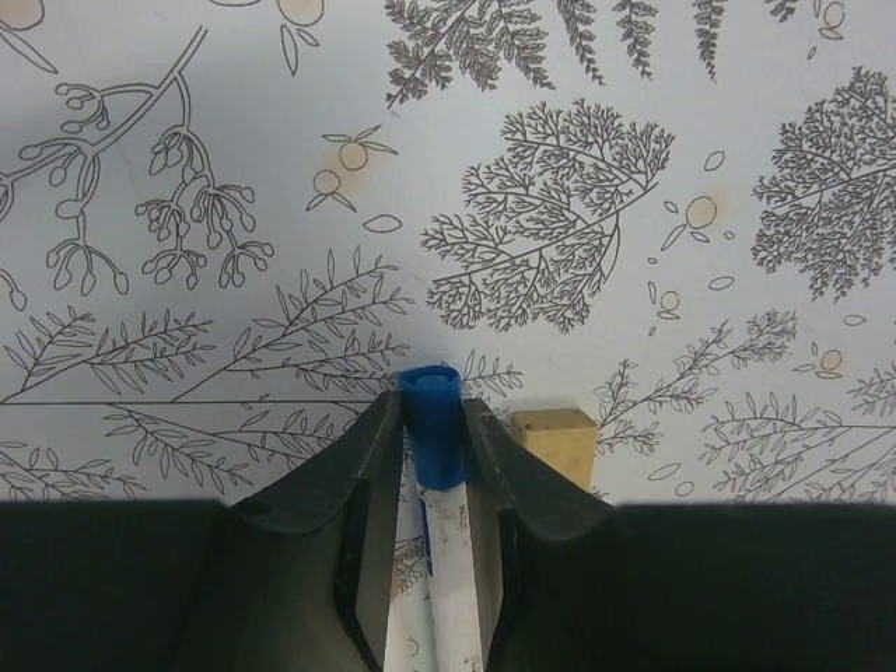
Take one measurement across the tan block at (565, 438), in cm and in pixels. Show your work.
Actual span ≈ 2.3 cm
Opposite edges: (527, 410), (593, 458)
Apparent span = √((593 - 527)² + (458 - 410)²) = 82 px
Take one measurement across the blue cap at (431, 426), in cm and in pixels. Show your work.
Actual span ≈ 3.4 cm
Opposite edges: (428, 367), (436, 489)
Apparent span = √((436 - 428)² + (489 - 367)²) = 122 px
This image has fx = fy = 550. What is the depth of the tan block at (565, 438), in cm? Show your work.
Depth = focal length × actual span / apparent span = 550 × 2.3 / 82 = 15.4 cm
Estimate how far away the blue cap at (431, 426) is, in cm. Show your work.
Depth = focal length × actual span / apparent span = 550 × 3.4 / 122 = 15.3 cm
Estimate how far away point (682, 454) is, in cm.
17.7
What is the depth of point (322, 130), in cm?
12.8
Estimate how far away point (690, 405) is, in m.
0.171
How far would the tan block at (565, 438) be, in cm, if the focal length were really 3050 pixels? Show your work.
Depth = focal length × actual span / apparent span = 3050 × 2.3 / 82 = 85.5 cm
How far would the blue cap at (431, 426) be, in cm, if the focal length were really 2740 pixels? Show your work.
Depth = focal length × actual span / apparent span = 2740 × 3.4 / 122 = 76.4 cm
